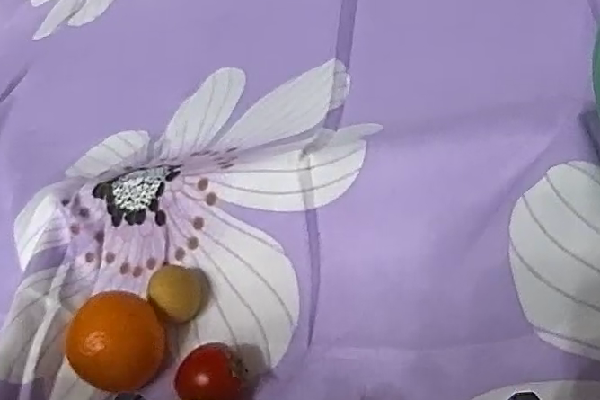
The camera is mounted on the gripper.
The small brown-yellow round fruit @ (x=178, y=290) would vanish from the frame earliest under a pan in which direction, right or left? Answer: Right
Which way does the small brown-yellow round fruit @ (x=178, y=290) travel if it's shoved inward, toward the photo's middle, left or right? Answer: Right
